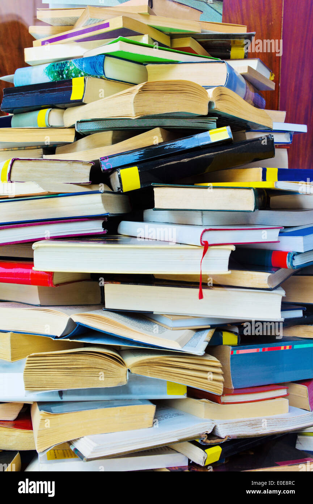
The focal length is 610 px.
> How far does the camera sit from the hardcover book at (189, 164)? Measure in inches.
28.2
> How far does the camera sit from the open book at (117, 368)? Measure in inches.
26.4
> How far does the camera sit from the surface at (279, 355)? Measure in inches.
28.8
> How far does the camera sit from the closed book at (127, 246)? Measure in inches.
26.5
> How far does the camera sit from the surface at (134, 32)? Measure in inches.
30.0
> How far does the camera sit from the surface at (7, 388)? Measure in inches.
28.1
